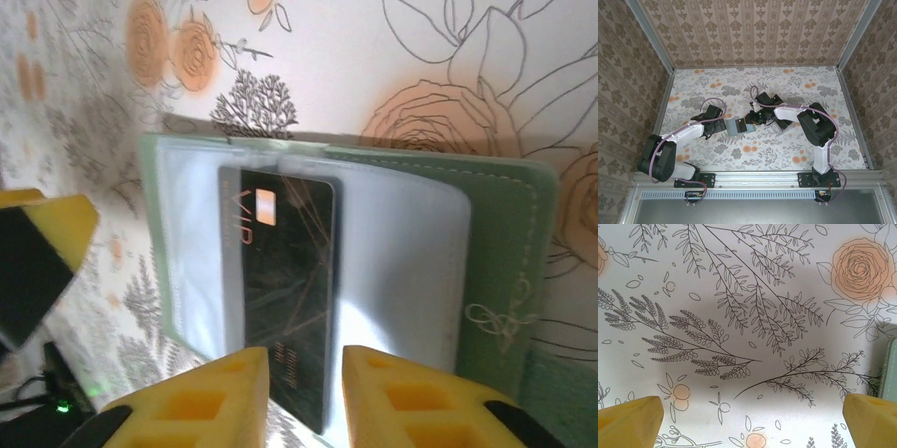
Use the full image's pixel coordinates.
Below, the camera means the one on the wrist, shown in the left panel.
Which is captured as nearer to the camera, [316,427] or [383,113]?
[383,113]

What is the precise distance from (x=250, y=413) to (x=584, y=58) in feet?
0.299

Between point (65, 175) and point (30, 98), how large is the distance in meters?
0.089

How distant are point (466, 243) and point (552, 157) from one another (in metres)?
0.024

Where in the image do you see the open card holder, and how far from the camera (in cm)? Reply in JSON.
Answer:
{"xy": [500, 271], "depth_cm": 8.1}

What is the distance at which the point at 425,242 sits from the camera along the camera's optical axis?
89 mm

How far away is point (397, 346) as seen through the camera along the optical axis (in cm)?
10.0

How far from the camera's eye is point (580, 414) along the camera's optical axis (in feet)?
0.256

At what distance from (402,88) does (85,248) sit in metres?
0.150

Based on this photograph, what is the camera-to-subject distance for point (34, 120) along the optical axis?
0.307m

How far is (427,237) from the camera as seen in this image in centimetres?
8.8

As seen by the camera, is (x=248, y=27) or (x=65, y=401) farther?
(x=65, y=401)

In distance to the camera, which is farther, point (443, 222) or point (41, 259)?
point (41, 259)

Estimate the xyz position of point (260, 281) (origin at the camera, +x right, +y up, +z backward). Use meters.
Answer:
(-0.015, -0.021, -0.131)

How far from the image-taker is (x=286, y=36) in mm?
113

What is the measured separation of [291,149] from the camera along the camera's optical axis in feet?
0.382

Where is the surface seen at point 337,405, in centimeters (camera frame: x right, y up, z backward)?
(1.2, -6.0, -12.0)

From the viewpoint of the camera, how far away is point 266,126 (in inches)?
4.95
